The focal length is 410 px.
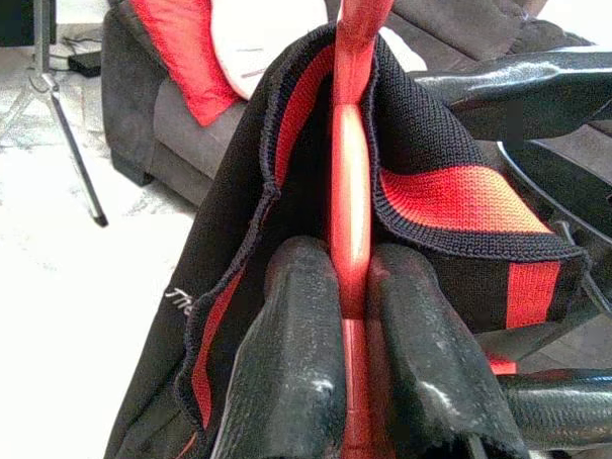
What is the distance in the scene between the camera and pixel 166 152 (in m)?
1.054

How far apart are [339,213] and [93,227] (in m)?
1.088

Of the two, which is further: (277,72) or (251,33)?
(251,33)

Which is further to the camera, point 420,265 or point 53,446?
point 53,446

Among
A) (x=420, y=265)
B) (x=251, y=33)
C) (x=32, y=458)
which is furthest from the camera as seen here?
(x=251, y=33)

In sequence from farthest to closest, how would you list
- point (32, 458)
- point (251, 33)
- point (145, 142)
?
1. point (145, 142)
2. point (251, 33)
3. point (32, 458)

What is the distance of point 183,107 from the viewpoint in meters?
0.952

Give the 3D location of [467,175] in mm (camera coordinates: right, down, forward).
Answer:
(40, -13, 99)

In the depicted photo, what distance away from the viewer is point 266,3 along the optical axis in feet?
2.915

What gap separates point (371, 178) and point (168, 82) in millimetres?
971

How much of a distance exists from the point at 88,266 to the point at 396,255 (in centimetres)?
101.5

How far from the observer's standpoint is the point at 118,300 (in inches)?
36.39

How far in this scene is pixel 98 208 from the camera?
1.008 metres

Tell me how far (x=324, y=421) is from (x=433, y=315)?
0.078 ft

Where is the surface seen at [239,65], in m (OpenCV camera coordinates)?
(-0.143, -0.353, 0.876)

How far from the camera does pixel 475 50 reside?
42.17 inches

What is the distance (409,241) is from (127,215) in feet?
3.696

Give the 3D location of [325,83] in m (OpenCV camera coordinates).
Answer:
(0.005, -0.035, 0.096)

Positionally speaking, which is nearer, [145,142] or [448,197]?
[448,197]

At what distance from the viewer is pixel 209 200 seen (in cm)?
10.9

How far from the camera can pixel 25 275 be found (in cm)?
88.7

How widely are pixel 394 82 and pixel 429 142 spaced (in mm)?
17

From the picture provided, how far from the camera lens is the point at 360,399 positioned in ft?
0.239
